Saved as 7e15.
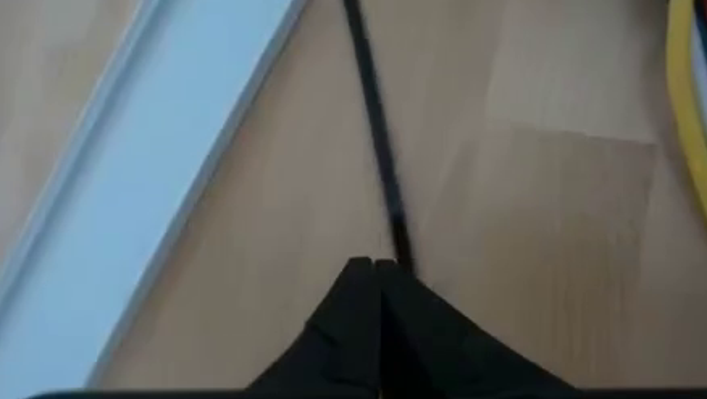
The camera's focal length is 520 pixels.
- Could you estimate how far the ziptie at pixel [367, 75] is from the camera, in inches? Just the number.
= 5.7
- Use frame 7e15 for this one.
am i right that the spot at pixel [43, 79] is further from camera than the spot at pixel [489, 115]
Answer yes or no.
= yes
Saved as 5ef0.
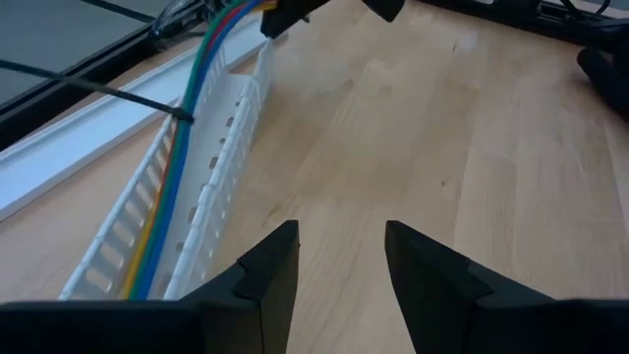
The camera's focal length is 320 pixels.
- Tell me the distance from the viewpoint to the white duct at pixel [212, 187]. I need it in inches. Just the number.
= 7.8
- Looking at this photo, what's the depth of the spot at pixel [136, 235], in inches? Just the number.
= 7.8
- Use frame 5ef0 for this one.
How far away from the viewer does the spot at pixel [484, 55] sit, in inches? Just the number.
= 16.2
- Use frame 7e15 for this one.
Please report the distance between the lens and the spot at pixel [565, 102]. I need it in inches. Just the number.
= 5.1
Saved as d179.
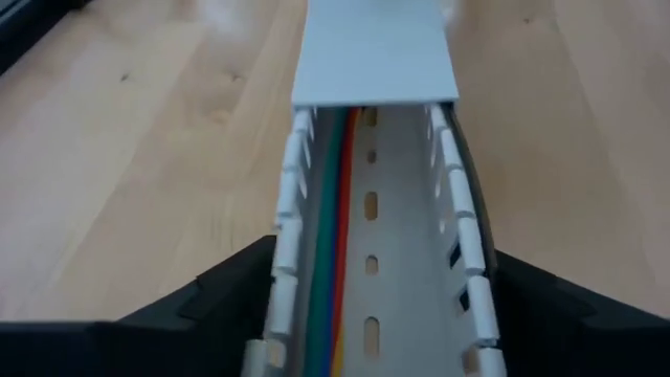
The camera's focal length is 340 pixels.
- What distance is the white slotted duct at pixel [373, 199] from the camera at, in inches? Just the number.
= 5.2
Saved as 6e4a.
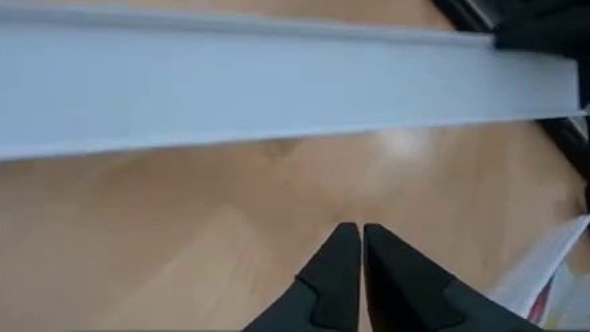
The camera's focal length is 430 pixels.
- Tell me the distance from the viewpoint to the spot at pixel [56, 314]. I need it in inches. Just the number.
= 5.8
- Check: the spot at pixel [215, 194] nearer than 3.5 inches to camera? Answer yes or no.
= no
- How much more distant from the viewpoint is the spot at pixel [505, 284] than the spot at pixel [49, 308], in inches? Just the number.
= 6.4
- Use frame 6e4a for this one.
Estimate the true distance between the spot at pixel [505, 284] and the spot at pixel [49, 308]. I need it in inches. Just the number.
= 11.5
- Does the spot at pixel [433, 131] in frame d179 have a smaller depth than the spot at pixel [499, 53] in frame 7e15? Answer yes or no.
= yes
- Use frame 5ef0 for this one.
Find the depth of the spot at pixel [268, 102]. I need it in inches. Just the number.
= 12.4
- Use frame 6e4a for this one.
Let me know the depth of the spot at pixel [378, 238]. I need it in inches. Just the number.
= 3.7
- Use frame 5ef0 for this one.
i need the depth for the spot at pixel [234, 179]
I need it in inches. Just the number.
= 9.4
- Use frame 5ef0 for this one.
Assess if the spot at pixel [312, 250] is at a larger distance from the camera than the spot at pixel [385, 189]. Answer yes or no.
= no
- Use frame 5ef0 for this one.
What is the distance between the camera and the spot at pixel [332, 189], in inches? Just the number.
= 10.0
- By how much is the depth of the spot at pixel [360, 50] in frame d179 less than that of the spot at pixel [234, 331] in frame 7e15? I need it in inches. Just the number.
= 1.1
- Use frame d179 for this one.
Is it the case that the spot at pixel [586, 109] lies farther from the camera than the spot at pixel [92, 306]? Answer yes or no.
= yes
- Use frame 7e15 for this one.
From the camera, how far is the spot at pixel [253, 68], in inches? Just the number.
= 6.0
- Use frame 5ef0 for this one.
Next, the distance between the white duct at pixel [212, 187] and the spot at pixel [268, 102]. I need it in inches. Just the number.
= 5.6
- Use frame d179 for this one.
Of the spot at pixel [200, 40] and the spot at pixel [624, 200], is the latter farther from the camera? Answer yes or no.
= no
